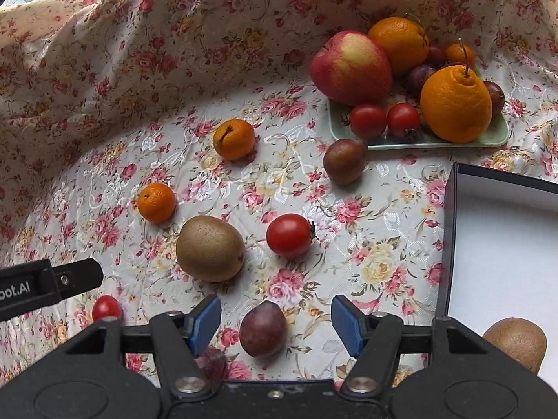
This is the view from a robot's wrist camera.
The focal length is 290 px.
To pass between the mandarin at (157, 199) and the plum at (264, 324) without going around either, which side of the plum should the fingers skim past, right or left?
1: right 2: left
2
For a person standing opposite the camera and facing it, which side of the mandarin at (157, 199) is the plum on from their point of view, left or right?
1: right 2: left
2
